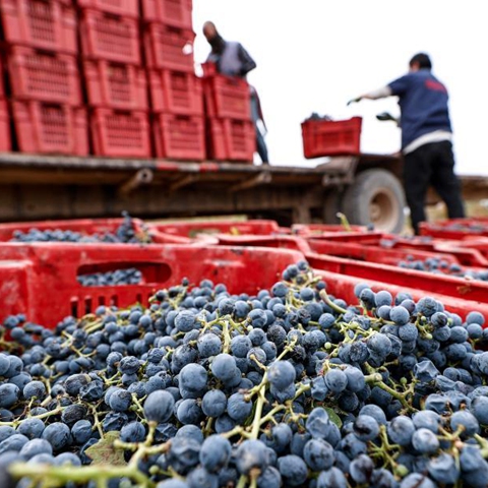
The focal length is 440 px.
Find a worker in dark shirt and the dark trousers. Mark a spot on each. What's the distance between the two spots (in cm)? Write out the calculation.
Worker in dark shirt: at (425, 138), depth ≈ 420.2 cm
Dark trousers: at (433, 175), depth ≈ 441.7 cm
Difference across the image ≈ 35.2 cm
Depth difference = 441.7 - 420.2 = 21.5 cm
Distance = sqrt(difference across the image^2 + depth difference^2) = sqrt(35.2^2 + 21.5^2) = 41.2 cm
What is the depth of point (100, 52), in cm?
372.1
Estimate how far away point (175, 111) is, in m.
4.077
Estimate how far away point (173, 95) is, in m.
4.105
